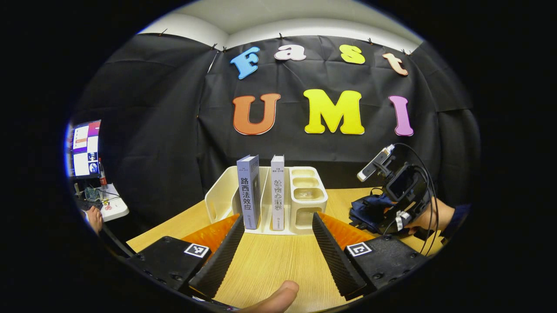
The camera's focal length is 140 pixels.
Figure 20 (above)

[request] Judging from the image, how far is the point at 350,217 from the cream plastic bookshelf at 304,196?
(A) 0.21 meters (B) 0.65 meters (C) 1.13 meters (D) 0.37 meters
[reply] A
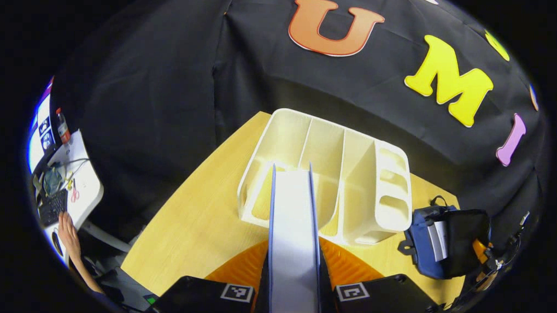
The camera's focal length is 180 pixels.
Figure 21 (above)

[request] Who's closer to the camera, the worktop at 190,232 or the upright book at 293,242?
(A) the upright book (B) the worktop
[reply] A
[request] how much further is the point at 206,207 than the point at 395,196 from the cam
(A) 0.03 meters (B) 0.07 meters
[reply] B
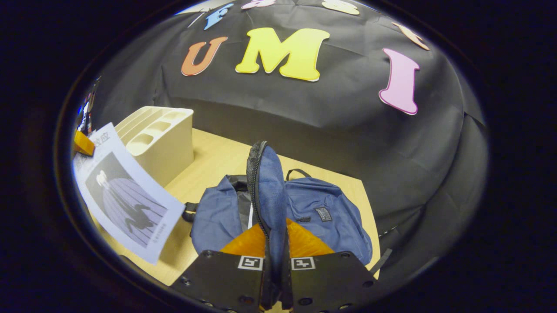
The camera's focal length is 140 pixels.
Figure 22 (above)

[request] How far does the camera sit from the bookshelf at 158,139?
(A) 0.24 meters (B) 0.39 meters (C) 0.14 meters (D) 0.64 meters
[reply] A
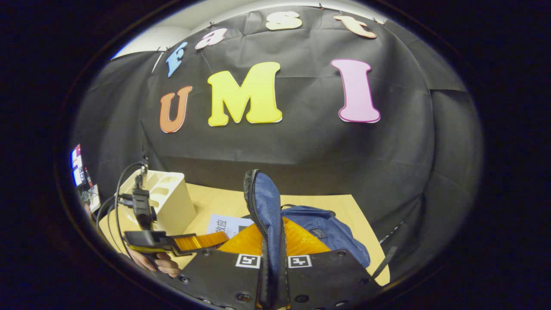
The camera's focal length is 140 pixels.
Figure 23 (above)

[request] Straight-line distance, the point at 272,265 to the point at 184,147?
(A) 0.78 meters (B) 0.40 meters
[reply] A
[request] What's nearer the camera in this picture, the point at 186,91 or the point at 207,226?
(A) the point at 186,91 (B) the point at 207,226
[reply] B
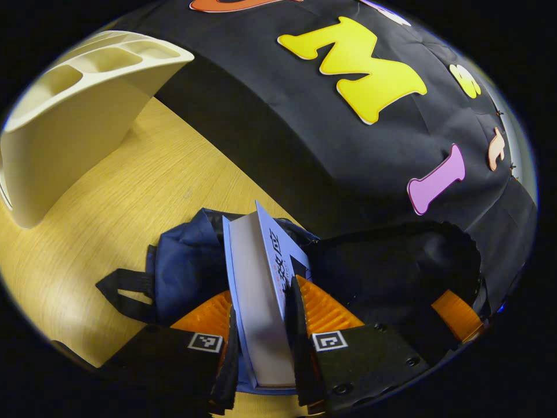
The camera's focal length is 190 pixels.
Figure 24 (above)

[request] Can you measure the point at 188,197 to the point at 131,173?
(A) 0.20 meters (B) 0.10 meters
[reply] B
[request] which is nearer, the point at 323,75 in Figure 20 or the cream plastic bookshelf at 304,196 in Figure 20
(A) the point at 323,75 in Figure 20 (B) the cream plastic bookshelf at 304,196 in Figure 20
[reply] B
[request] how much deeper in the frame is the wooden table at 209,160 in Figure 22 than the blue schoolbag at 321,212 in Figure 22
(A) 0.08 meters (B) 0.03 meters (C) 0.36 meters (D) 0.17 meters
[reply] D
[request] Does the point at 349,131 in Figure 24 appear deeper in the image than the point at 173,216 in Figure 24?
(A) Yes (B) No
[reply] A
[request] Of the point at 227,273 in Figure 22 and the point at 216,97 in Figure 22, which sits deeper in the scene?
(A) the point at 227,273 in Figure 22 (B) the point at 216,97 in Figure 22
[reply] B
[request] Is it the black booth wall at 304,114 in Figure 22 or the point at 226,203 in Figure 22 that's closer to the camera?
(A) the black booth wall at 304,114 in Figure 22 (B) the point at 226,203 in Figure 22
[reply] B
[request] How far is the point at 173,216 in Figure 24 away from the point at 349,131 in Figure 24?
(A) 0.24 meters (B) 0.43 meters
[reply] B
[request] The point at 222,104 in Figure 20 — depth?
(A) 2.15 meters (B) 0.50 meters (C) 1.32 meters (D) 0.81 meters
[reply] D
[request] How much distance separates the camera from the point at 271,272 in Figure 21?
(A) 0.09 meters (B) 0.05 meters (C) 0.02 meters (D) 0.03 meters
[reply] A
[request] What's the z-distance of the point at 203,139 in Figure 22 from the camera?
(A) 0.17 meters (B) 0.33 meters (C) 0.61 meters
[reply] C
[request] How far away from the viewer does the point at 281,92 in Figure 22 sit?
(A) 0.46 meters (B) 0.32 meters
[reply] A
